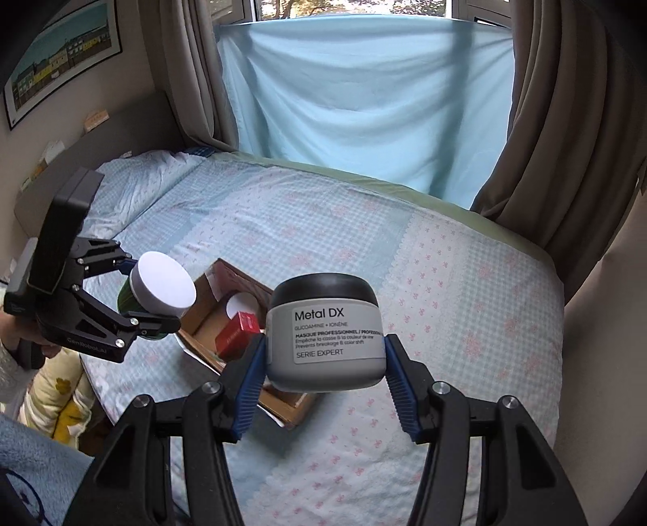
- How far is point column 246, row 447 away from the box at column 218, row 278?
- 13.5in
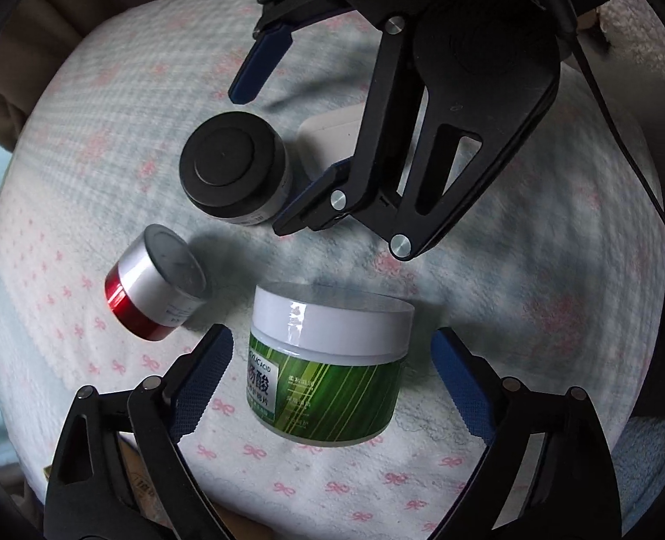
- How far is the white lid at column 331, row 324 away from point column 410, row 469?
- 5.1in
